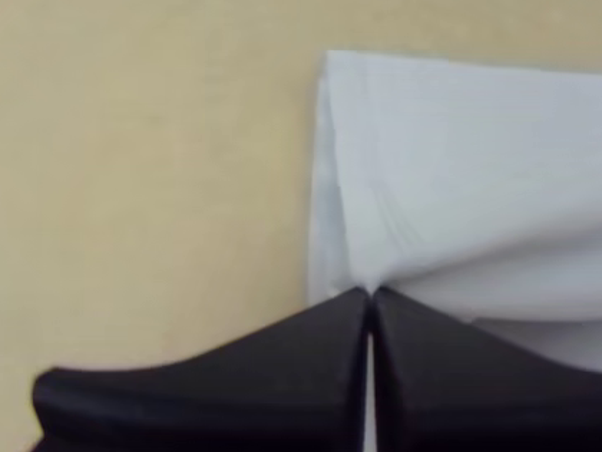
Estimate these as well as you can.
Where along the depth axis is the point at (106,424), counting from the camera?
Approximately 4.3cm.
From this vantage point, how far off is the point at (95,69)?
Approximately 24.6cm.
The point at (162,10): how much farther than the point at (240,231)?
Approximately 5.1cm.
Please estimate how far the point at (162,10) lies from the point at (106,424).
Approximately 27.0cm.
Who's farther from the camera here, the point at (457,9) or the point at (245,323)?
The point at (457,9).
